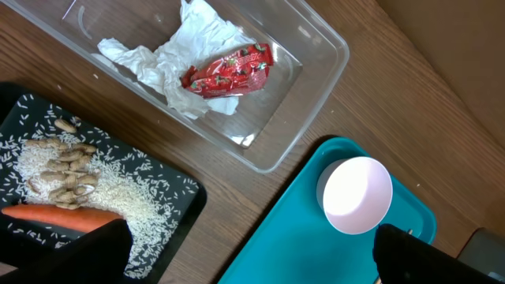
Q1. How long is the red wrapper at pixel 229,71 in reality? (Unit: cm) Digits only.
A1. 11.3

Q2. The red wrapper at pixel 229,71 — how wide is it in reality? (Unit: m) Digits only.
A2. 0.050

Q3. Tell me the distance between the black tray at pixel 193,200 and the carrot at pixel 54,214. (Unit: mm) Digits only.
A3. 170

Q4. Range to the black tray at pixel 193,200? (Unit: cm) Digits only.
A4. 37.1

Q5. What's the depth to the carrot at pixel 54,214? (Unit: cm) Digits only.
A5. 31.5

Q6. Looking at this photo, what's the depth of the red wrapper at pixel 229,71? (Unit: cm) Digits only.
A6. 30.7

